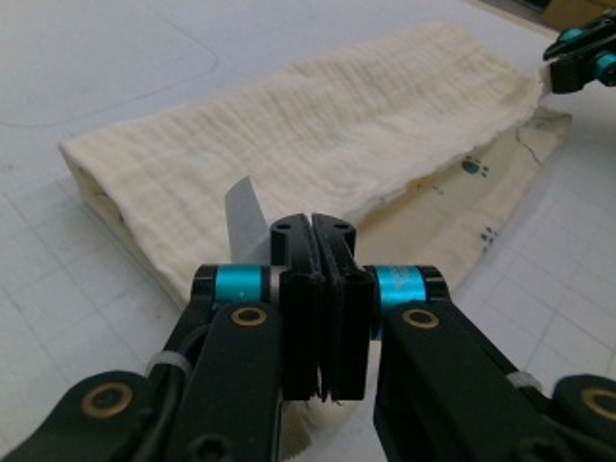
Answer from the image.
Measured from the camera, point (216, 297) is 82 mm away.
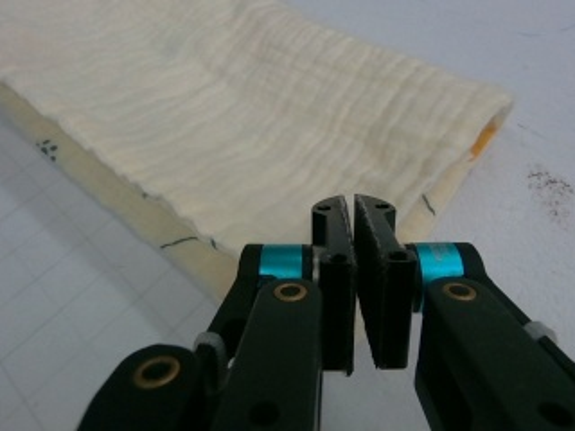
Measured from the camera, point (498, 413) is 45 mm away.
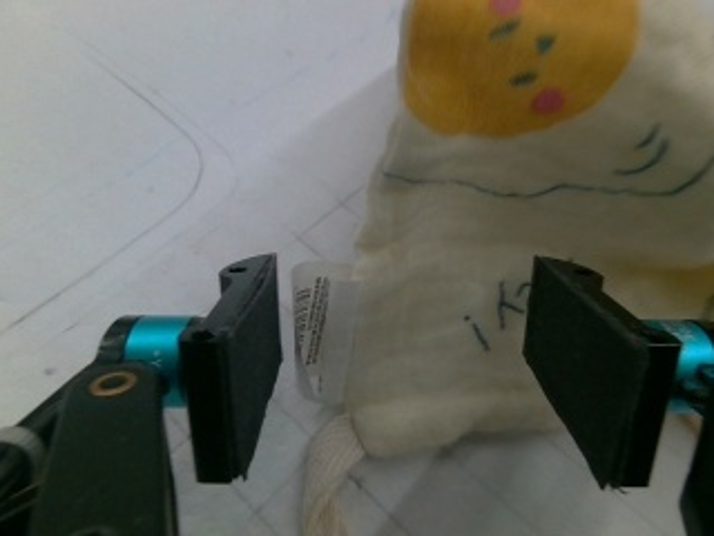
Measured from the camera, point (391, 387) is 99 mm away.
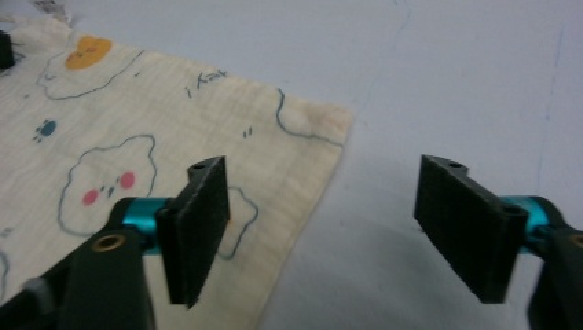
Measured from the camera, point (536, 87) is 129 mm away.
